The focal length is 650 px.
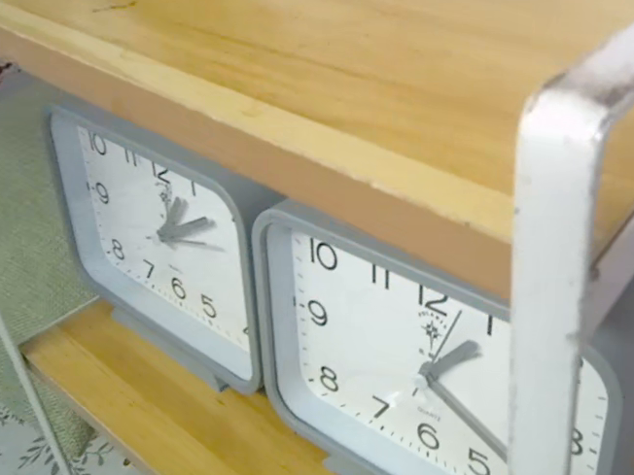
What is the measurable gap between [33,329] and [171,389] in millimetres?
178

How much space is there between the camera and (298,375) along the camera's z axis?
292 mm

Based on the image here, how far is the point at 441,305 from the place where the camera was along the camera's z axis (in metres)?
0.219

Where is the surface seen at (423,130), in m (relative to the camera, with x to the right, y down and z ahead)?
(0.022, -0.020, 0.129)

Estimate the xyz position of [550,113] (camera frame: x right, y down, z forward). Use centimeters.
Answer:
(3.0, -1.5, 7.8)

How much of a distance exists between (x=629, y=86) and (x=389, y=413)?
20.1cm

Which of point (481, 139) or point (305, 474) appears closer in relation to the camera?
point (481, 139)

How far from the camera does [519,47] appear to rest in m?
0.161

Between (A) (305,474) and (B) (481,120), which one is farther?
(A) (305,474)

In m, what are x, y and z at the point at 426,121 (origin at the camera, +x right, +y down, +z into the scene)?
(0.023, -0.022, 0.132)

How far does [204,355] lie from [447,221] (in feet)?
0.782

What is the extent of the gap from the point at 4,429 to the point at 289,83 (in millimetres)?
485

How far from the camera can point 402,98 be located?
0.141 m

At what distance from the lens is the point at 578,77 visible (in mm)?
82

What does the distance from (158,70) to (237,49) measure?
0.065ft

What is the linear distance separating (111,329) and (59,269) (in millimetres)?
139

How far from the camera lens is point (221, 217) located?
0.291 m

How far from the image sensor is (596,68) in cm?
8.4

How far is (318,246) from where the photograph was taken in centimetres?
24.9

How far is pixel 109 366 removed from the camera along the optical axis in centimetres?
35.1
